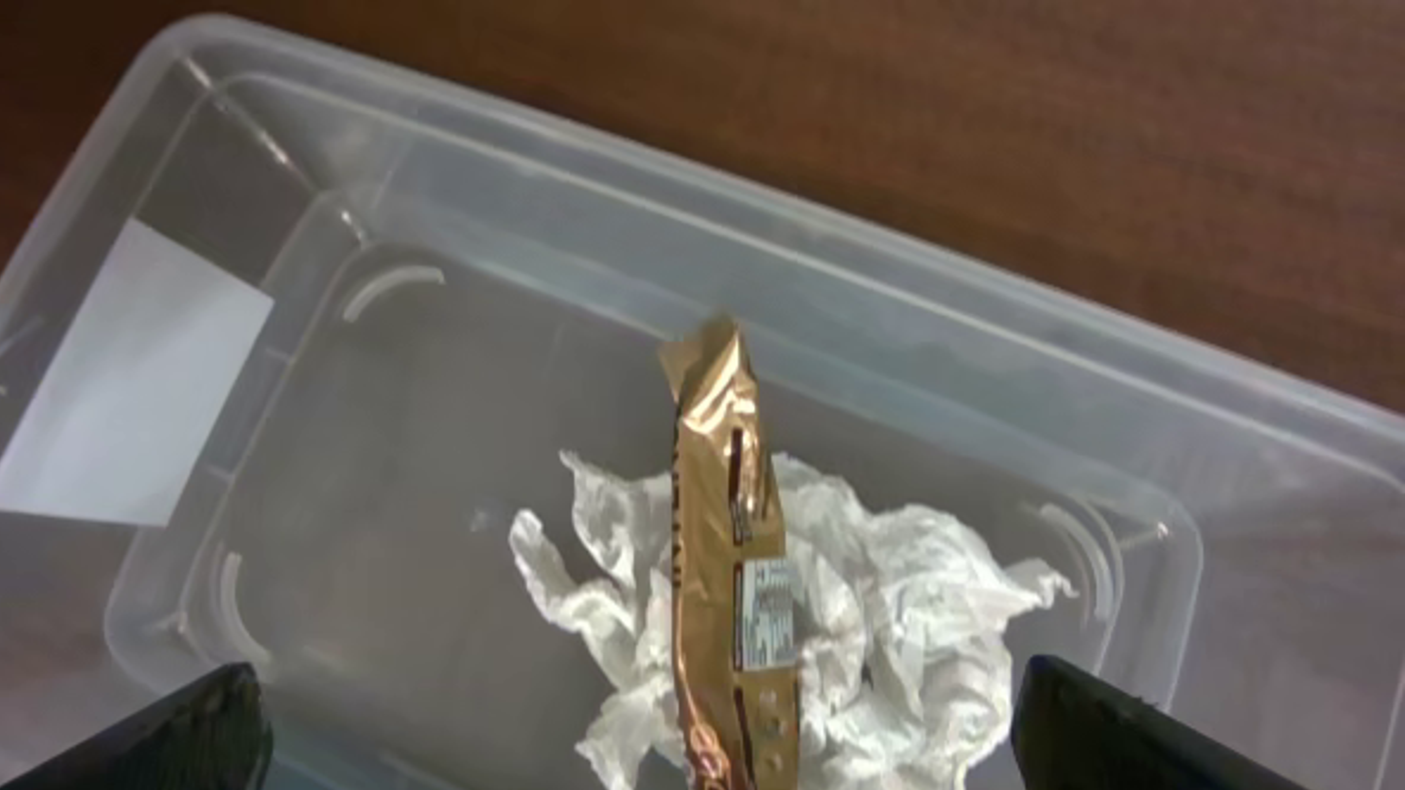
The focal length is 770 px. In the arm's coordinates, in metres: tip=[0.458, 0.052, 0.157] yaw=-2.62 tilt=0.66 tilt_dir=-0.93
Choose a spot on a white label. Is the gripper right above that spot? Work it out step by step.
White label: pixel (126, 383)
Going straight down, the gripper lands at: (679, 639)
Gap right in the picture ≈ -0.155 m
Gap up in the picture ≈ 0.069 m
Picture right, in the arm's axes = (cos(yaw), sin(yaw)) = (cos(-2.62), sin(-2.62)) = (-0.867, -0.498)
Picture up, in the arm's axes = (-sin(yaw), cos(yaw)) = (0.498, -0.867)
Move = gap right × picture right + gap up × picture up = -0.155 × (-0.867, -0.498) + 0.069 × (0.498, -0.867) = (0.169, 0.017) m
Goal = tip + move = (0.458, 0.052) + (0.169, 0.017) = (0.627, 0.069) m
Distance to move = √(0.169² + 0.017²) = 0.170 m
Lined up (within 0.02 m)? 0.170 ≥ 0.02, so no
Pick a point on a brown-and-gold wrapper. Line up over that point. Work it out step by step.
Brown-and-gold wrapper: pixel (729, 596)
Going straight down, the gripper lands at: (679, 639)
Gap right in the picture ≈ 0.014 m
Gap up in the picture ≈ 0.012 m
Picture right, in the arm's axes = (cos(yaw), sin(yaw)) = (cos(-2.62), sin(-2.62)) = (-0.867, -0.498)
Picture up, in the arm's axes = (-sin(yaw), cos(yaw)) = (0.498, -0.867)
Move = gap right × picture right + gap up × picture up = 0.014 × (-0.867, -0.498) + 0.012 × (0.498, -0.867) = (-0.006, -0.017) m
Goal = tip + move = (0.458, 0.052) + (-0.006, -0.017) = (0.452, 0.035) m
Distance to move = √((-0.006)² + (-0.017)²) = 0.018 m
Lined up to begin with (within 0.02 m)? 0.018 < 0.02, so yes
